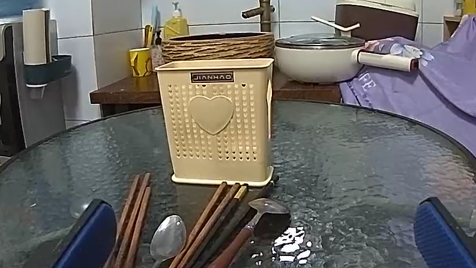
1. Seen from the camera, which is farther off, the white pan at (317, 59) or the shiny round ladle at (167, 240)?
The white pan.
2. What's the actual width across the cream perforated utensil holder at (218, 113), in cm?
Roughly 13.4 centimeters.
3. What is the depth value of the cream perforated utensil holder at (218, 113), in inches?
Roughly 17.7 inches.
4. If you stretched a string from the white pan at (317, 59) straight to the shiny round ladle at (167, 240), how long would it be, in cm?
Roughly 79.5 centimeters.
